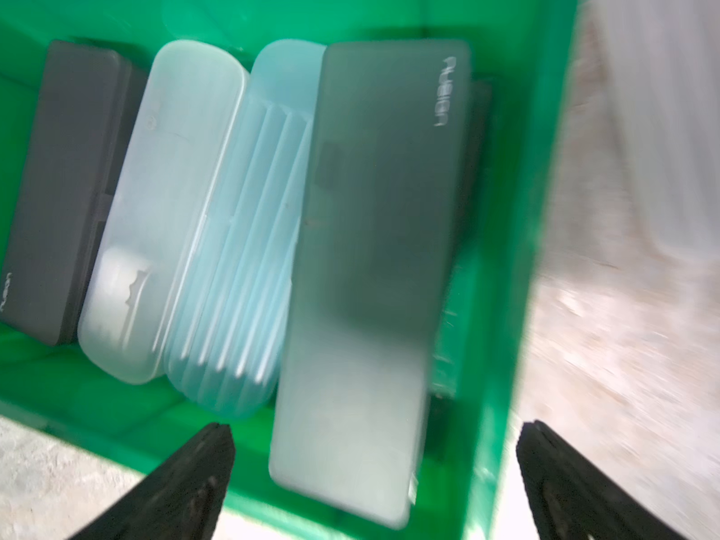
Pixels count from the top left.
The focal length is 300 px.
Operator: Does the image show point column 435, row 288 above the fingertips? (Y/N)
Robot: Y
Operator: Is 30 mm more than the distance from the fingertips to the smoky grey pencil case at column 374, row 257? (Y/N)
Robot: N
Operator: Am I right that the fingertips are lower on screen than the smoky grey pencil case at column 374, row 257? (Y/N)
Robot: Y
